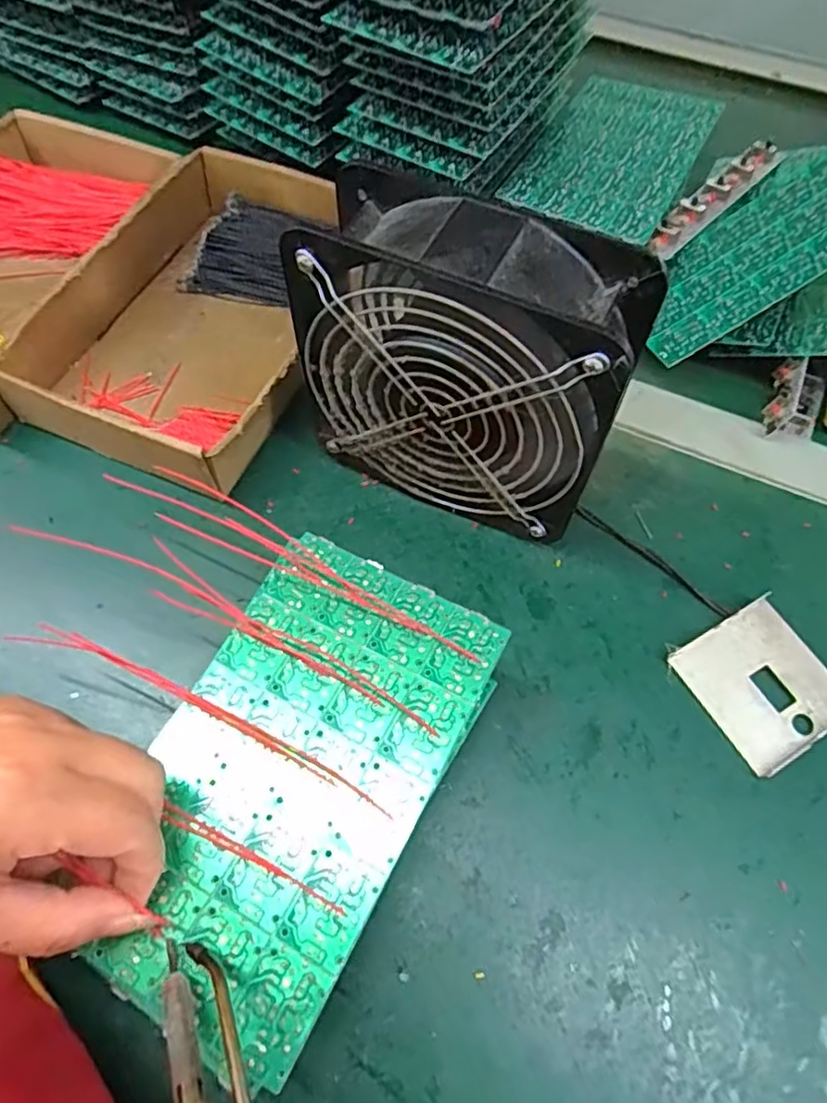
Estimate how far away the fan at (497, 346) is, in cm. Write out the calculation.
Endpoints: (280, 245), (631, 378)
Real span ≈ 18.3 cm
Span in the image = √((631 − 280)² + (378 − 245)²) = 375 px
Focal length ≈ 670 px
Depth = focal length × real span ÷ span in the image = 670 × 18.3 ÷ 375 = 32.7 cm
